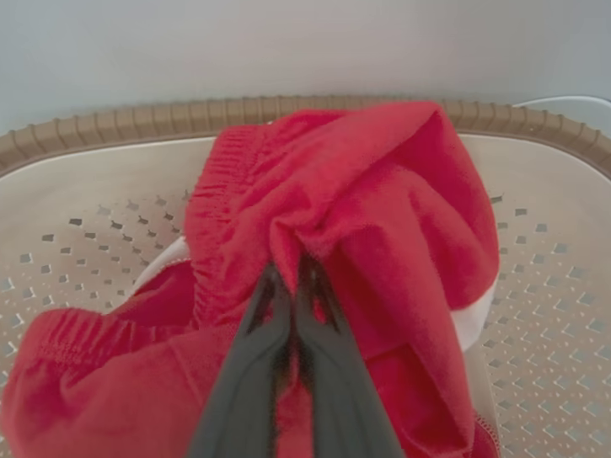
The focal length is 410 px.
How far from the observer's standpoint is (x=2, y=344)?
0.611 feet

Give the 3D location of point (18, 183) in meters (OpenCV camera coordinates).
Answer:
(-0.117, -0.019, 0.162)

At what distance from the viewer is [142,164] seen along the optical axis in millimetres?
167

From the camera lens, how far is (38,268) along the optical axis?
191 millimetres

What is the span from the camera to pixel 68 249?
0.193m

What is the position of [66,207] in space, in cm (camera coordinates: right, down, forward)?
(-10.4, -0.9, 17.6)

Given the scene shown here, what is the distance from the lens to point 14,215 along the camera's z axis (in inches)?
6.68

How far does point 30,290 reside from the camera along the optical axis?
0.193m

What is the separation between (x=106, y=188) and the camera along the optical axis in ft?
0.569

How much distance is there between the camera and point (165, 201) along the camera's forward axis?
0.182m

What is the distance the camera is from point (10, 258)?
7.08 inches

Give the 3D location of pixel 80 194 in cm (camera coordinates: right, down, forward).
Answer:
(-9.7, -1.5, 17.4)
